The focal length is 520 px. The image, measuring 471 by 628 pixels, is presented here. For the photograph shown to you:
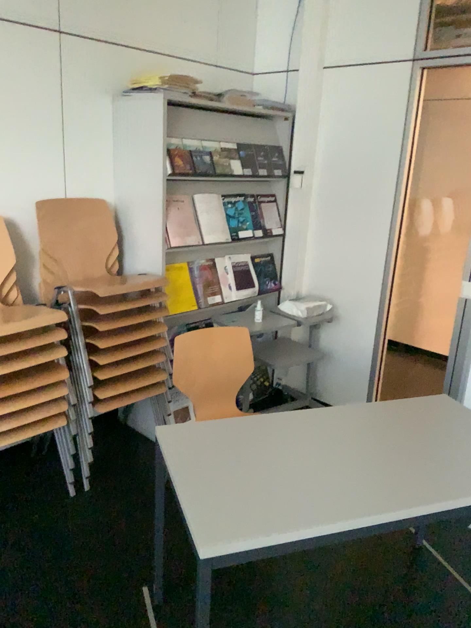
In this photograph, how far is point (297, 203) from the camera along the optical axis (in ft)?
11.0

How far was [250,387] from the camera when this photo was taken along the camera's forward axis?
2717 mm

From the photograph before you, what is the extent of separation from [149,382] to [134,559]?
0.81m

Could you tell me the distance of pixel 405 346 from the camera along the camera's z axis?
4.76 metres

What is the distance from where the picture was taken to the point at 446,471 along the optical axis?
1577 mm

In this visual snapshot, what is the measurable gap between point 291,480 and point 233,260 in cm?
186

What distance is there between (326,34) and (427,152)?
169cm

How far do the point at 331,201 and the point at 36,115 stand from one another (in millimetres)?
1717

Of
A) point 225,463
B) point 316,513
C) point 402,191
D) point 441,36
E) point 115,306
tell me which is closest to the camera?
point 316,513

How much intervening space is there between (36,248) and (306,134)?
1.75m

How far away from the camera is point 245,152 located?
307 cm

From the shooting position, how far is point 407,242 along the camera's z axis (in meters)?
4.56

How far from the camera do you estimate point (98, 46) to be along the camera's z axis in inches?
104

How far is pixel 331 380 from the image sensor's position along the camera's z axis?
338cm

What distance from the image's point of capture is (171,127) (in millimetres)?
2684

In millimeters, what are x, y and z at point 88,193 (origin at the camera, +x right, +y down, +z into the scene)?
(-781, -605, 2785)

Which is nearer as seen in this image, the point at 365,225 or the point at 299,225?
the point at 365,225

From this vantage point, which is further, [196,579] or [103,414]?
[103,414]

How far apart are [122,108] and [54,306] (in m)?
1.16

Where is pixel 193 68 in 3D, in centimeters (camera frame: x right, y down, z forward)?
(-24, -142, 311)

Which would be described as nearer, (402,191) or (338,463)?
(338,463)

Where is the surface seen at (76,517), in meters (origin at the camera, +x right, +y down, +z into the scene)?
(-0.72, 0.96, 2.38)

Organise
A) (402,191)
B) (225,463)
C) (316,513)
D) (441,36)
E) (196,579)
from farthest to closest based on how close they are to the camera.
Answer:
(441,36) > (402,191) > (225,463) > (316,513) > (196,579)
